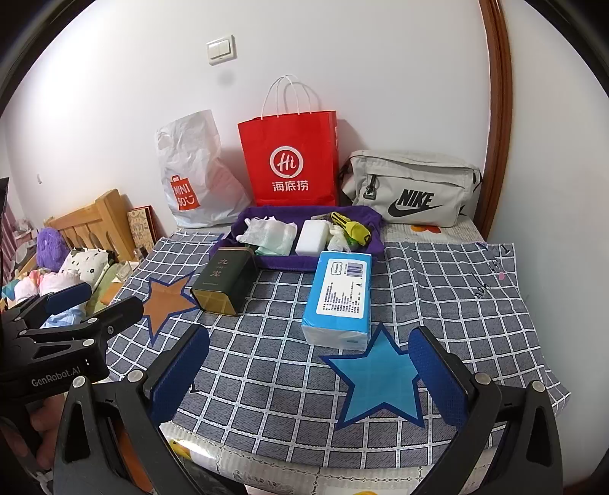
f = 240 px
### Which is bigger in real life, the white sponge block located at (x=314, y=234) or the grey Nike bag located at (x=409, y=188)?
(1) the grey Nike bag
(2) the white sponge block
(1)

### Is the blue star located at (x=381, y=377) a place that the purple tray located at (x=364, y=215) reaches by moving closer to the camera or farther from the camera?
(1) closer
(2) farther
(1)

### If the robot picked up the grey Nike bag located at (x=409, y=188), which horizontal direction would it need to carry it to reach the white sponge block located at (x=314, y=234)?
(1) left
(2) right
(1)

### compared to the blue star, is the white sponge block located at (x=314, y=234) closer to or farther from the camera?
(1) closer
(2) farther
(2)

